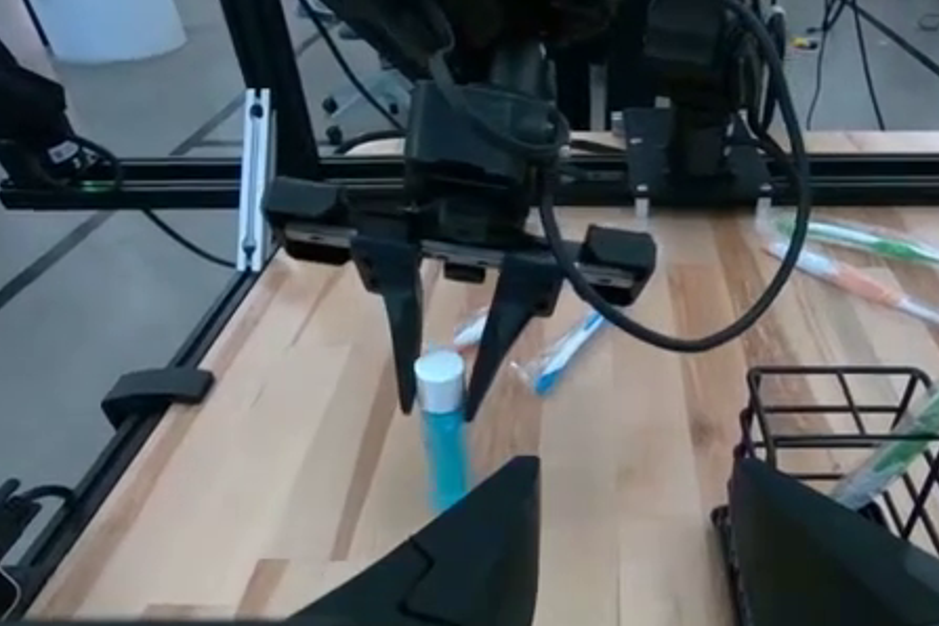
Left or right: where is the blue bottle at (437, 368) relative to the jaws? left
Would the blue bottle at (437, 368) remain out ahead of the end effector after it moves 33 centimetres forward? No
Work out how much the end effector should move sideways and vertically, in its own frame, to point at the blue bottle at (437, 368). Left 7.1 centimetres / down 5.3 centimetres
